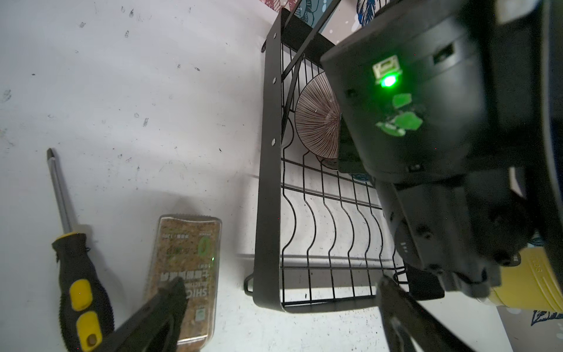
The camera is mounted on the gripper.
Operator: Say which is nearer to the lens: the spot at (453, 49) or the spot at (313, 245).
Robot: The spot at (453, 49)
Operator: Say which is nearer to the lens: the spot at (263, 221) or the spot at (443, 108).
Robot: The spot at (443, 108)
Operator: Say which is nearer to the lens: the spot at (55, 34) or the spot at (384, 64).
Robot: The spot at (384, 64)
Operator: What's the z-distance of the spot at (168, 290) from the camera? I need it in millimetres.
Robot: 83 mm
Operator: How much is the distance from the spot at (168, 290) to the spot at (384, 64)? I need it in millimetres.
Robot: 118 mm
Operator: Not the pixel distance, the real one: how far is the spot at (453, 49) from the spot at (263, 221)? I need it in millimetres.
Robot: 179 mm
